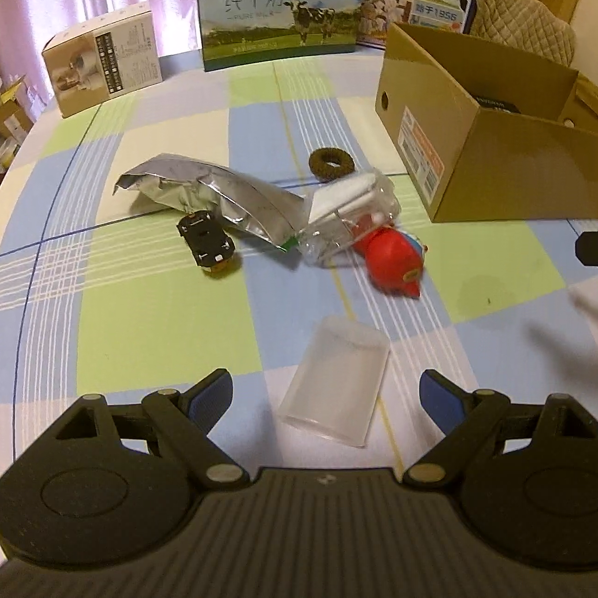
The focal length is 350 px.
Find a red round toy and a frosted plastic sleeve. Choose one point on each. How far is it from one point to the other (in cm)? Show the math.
Red round toy: pixel (390, 262), depth ≈ 23.7 cm
Frosted plastic sleeve: pixel (337, 390), depth ≈ 22.5 cm
Offset across the image ≈ 9.3 cm
Depth offset = 23.7 - 22.5 = 1.2 cm
Total distance = sqrt(offset across the image^2 + depth offset^2) = sqrt(9.3^2 + 1.2^2) = 9.4 cm
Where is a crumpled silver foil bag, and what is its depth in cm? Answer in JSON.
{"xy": [225, 195], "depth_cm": 24.4}
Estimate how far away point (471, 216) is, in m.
0.311
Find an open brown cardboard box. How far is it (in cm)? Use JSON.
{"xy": [512, 149], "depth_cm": 23.6}
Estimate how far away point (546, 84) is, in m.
0.380
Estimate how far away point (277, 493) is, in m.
0.055
